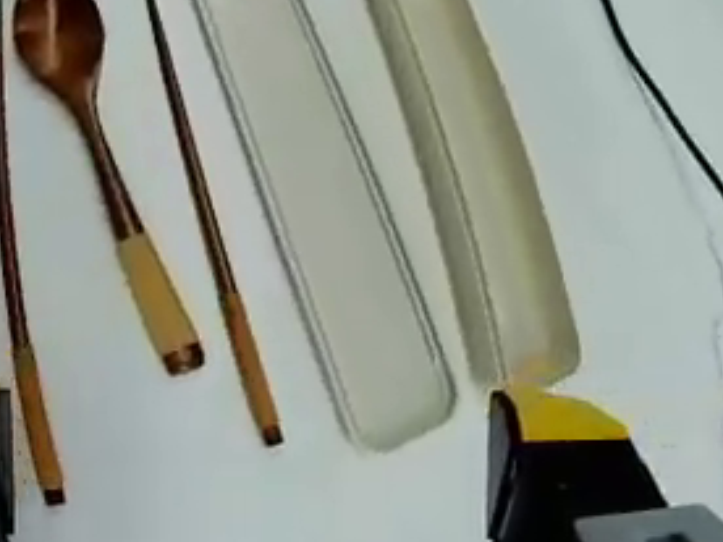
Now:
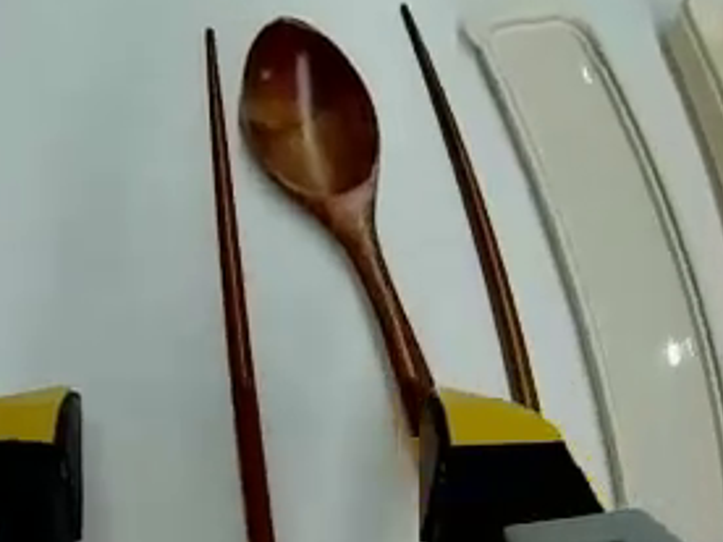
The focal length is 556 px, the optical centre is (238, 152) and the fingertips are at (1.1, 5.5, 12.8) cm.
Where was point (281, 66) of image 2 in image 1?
out of view
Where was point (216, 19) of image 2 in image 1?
out of view
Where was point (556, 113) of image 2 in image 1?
[249, 33]
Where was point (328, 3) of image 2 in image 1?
out of view
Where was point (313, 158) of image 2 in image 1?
[54, 55]
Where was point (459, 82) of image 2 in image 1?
[173, 10]
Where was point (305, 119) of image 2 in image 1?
[51, 29]
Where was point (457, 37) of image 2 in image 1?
out of view
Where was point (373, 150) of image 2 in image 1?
[98, 52]
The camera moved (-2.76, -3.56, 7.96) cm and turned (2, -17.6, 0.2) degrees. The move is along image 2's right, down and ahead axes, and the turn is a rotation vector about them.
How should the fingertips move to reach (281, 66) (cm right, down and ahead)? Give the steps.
Match in image 1: out of view, so can't triangulate
Depth by eye ≈ 17.0 cm
Right of the camera = (x − centre x) × depth / focal length = (281 − 238) × 17.0 / 556 = 1.3 cm
Down from the camera = (y − centre y) × depth / focal length = (66 − 152) × 17.0 / 556 = -2.6 cm
Offset = (right, down, depth) − fingertips = (1.3, -2.6, 17.0) − (1.1, 5.5, 12.8) = (0.2, -8.1, 4.2) cm
Between the fingers? no
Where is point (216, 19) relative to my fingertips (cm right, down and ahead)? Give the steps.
Match in image 1: out of view, so can't triangulate
Depth by eye ≈ 19.8 cm
Right of the camera = (x − centre x) × depth / focal length = (216 − 238) × 19.8 / 556 = -0.8 cm
Down from the camera = (y − centre y) × depth / focal length = (19 − 152) × 19.8 / 556 = -4.7 cm
Offset = (right, down, depth) − fingertips = (-0.8, -4.7, 19.8) − (1.1, 5.5, 12.8) = (-1.9, -10.2, 7.0) cm
Between the fingers? no
